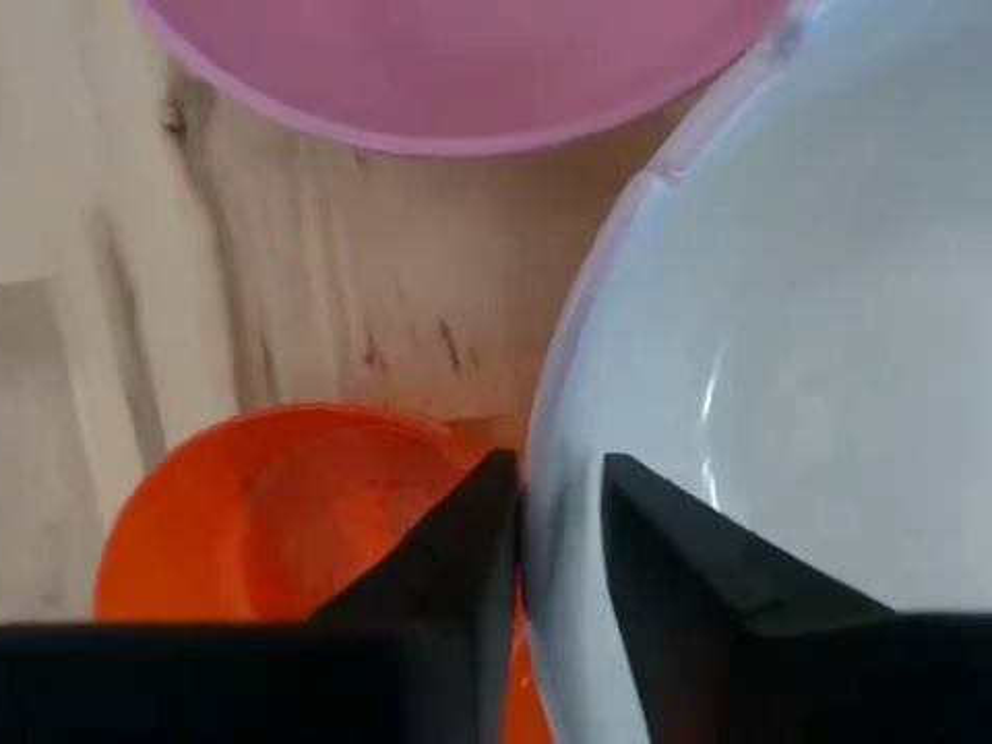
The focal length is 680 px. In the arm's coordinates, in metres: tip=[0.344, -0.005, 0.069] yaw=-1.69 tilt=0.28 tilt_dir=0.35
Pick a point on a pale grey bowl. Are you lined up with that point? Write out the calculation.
Pale grey bowl: pixel (871, 311)
Spot straight below the gripper: (557, 484)
Error right in the picture ≈ 0.061 m
Error up in the picture ≈ 0.026 m
Picture right, in the arm's axes = (cos(yaw), sin(yaw)) = (cos(-1.69), sin(-1.69)) = (-0.119, -0.993)
Picture up, in the arm's axes = (-sin(yaw), cos(yaw)) = (0.993, -0.119)
Move = error right × picture right + error up × picture up = 0.061 × (-0.119, -0.993) + 0.026 × (0.993, -0.119) = (0.019, -0.064) m
Target = tip + move = (0.344, -0.005) + (0.019, -0.064) = (0.363, -0.069) m
Length of the move = √(0.019² + (-0.064)²) = 0.067 m
Lined up (within 0.02 m)? 0.067 ≥ 0.02, so no
